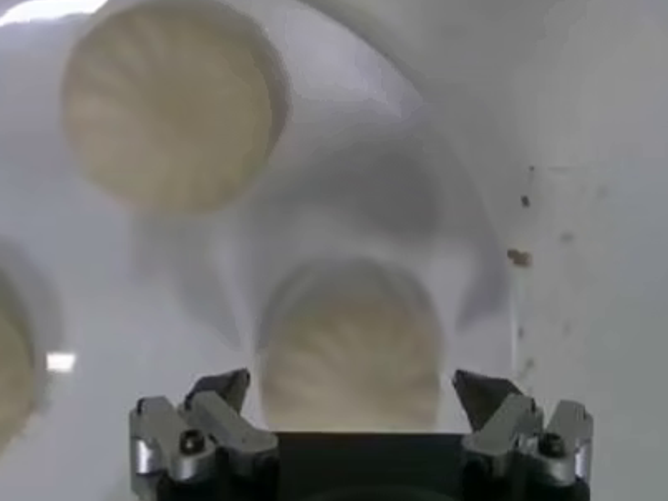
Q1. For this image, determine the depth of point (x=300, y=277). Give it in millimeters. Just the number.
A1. 242

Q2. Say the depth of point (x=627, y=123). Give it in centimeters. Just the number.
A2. 28.9

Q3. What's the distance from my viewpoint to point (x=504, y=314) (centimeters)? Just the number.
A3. 26.1

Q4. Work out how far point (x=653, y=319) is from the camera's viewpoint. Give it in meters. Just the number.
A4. 0.297

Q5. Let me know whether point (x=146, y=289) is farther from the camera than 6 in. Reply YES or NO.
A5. YES

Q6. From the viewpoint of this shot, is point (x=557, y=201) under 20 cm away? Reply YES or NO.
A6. NO

